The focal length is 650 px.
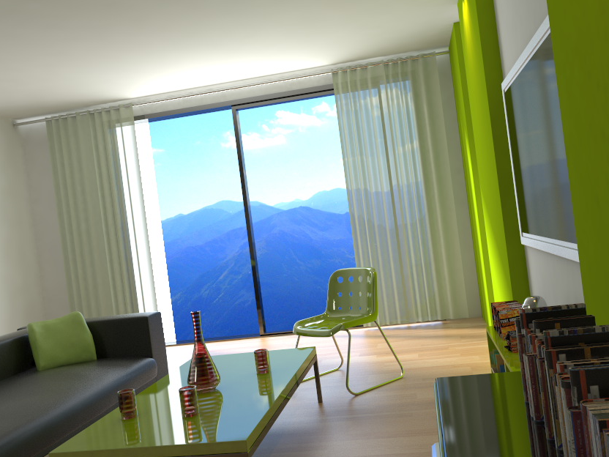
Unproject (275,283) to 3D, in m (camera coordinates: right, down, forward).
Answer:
(-0.58, 1.10, 12.94)

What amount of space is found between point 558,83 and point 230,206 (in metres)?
11.1

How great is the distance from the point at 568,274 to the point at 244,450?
60.5 inches

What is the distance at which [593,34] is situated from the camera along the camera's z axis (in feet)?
5.46

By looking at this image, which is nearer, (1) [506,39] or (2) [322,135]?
(1) [506,39]

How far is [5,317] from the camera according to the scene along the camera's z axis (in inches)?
255

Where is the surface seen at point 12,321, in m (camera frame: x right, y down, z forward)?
(-2.97, 0.94, 6.59)

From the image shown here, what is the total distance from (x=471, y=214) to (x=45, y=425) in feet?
14.1

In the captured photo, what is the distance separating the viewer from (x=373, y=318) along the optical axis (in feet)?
14.3

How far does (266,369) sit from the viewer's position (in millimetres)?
3479

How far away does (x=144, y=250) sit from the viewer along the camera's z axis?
6804mm

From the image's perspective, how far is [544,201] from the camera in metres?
2.94

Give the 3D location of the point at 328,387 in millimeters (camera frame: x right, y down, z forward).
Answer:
(161, 1070, 4392)

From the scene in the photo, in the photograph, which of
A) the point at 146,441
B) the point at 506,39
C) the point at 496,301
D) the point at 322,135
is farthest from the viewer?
the point at 322,135

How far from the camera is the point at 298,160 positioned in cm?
1288

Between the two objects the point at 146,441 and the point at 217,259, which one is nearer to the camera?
the point at 146,441

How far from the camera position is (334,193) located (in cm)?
1281

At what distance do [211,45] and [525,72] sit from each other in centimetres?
296

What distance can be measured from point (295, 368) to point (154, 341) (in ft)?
4.71

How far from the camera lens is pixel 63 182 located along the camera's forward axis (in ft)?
22.8

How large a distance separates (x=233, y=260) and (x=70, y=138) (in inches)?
249

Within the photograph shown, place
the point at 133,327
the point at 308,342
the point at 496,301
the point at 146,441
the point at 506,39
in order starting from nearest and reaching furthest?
the point at 146,441 → the point at 506,39 → the point at 133,327 → the point at 496,301 → the point at 308,342

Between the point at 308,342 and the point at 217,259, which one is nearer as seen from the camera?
the point at 308,342
